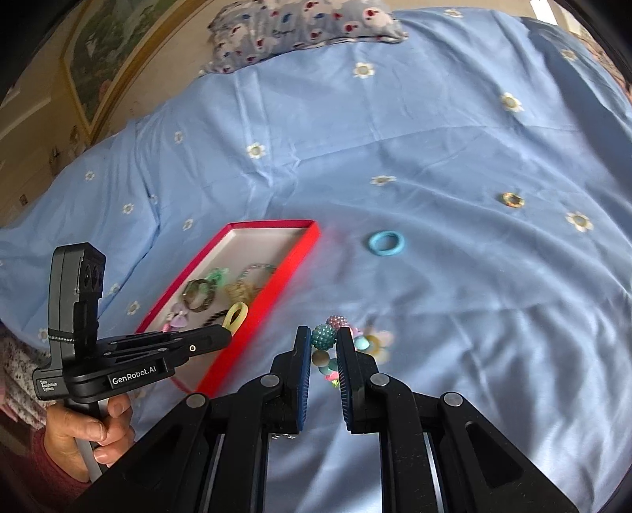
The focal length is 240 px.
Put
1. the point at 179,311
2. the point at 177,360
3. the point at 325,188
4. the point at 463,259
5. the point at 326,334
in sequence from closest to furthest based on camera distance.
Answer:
the point at 326,334, the point at 177,360, the point at 463,259, the point at 179,311, the point at 325,188

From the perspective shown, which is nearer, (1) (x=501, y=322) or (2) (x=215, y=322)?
(1) (x=501, y=322)

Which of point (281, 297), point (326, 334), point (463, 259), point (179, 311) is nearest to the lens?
point (326, 334)

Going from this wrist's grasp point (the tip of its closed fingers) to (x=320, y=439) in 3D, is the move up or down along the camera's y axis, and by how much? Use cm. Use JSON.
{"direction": "down", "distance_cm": 8.5}

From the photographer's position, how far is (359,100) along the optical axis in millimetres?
428

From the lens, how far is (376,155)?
43.4 cm

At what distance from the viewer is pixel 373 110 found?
1.389 ft

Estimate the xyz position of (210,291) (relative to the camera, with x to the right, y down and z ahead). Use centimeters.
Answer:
(-16.9, 3.1, 34.4)

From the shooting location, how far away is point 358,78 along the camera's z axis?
1.342 feet

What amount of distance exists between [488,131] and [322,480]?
54.2 centimetres

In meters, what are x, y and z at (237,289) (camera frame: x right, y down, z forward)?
(-0.101, 0.023, 0.283)

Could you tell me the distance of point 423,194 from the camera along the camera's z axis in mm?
313

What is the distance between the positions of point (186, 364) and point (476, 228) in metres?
0.388

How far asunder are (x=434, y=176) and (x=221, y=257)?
398mm

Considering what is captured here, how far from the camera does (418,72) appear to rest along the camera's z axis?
351mm

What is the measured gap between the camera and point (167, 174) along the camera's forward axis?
0.671 metres

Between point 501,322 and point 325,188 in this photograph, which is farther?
point 325,188

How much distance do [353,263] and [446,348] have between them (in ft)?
0.497

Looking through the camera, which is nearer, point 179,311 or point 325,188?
point 179,311

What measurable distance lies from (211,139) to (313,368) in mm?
643

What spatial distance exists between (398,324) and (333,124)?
457mm

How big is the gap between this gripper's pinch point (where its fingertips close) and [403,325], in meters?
0.103

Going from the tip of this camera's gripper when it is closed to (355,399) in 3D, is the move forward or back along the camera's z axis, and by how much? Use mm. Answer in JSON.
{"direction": "back", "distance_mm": 61}

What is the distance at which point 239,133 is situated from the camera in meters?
0.520

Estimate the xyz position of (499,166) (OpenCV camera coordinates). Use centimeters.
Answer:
(30.0, -17.6, 29.8)

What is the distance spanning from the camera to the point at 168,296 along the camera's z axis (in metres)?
0.355

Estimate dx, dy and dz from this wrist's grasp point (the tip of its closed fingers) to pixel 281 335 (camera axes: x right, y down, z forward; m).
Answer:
(-0.042, 0.030, 0.115)
